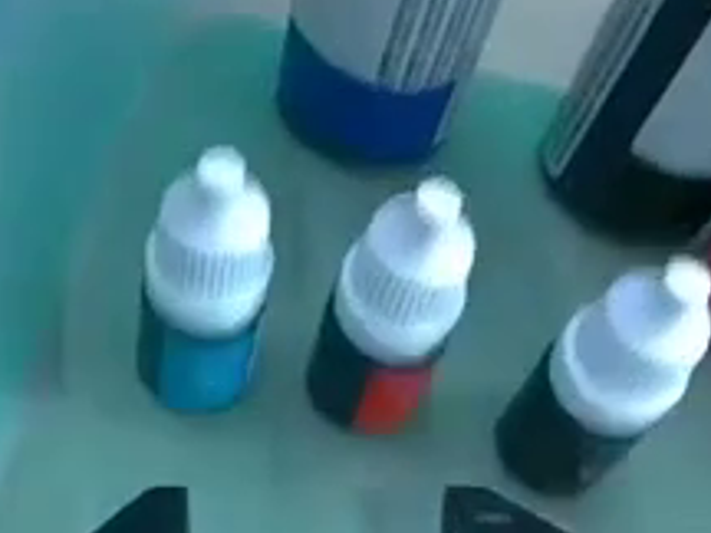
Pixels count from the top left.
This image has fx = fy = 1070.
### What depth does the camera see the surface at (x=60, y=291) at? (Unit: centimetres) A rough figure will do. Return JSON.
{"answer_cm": 18}

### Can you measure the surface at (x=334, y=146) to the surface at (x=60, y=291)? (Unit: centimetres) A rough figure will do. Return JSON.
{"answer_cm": 6}

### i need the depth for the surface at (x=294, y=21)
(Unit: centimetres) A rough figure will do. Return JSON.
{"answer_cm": 19}

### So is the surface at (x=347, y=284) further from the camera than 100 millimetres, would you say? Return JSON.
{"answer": true}

